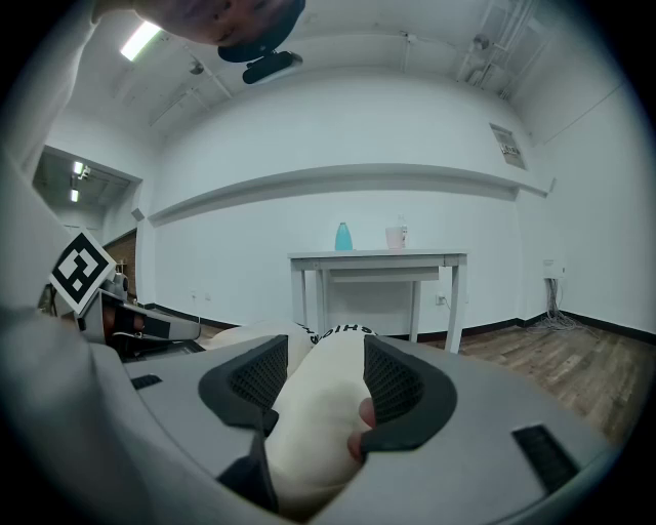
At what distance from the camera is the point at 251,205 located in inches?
55.09

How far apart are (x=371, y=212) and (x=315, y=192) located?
1.686 feet

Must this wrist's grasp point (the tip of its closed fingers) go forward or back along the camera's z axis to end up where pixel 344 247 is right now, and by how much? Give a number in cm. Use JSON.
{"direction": "forward", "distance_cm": 57.0}

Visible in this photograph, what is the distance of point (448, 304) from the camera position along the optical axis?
1059 mm

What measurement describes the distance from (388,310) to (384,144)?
133.2 cm

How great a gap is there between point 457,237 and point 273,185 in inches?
67.38

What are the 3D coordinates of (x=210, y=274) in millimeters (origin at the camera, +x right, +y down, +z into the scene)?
(-1284, 148, 1502)

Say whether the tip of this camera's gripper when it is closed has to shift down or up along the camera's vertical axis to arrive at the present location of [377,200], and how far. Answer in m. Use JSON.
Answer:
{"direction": "up", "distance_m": 0.548}

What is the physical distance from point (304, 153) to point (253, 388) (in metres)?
1.469

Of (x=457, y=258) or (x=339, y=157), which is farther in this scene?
(x=339, y=157)

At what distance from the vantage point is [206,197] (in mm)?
1461

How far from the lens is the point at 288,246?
4.329 ft

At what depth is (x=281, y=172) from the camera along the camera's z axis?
1187 mm

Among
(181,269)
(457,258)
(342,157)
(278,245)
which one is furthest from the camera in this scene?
(181,269)

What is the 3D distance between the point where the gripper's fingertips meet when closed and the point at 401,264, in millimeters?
587

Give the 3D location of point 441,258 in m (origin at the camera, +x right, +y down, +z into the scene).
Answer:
(0.493, -0.009, 0.568)

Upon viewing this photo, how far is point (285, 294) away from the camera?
132.4 centimetres

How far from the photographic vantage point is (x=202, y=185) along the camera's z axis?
138.5cm

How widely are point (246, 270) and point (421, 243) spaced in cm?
157.4

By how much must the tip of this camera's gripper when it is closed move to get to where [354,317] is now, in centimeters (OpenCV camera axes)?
(23.8, 39.9, 108.2)

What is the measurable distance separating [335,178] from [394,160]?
1.644ft

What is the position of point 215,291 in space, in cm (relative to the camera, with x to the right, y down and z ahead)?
(-120.9, 33.9, 148.8)

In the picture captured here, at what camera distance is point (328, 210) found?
125.4cm

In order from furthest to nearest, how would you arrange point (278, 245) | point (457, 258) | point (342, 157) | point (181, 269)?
1. point (181, 269)
2. point (278, 245)
3. point (342, 157)
4. point (457, 258)

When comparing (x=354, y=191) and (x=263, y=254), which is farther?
(x=263, y=254)

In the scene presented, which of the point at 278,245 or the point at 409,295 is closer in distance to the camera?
the point at 409,295

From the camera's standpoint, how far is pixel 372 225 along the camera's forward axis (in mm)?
1187
